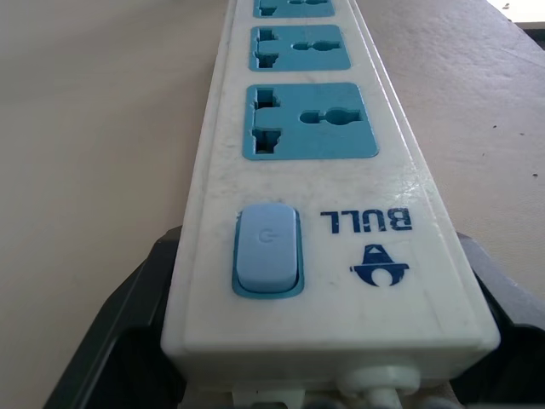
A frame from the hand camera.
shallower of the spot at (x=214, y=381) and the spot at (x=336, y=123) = spot at (x=214, y=381)
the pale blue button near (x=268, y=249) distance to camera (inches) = 2.4
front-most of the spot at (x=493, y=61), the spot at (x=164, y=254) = spot at (x=164, y=254)
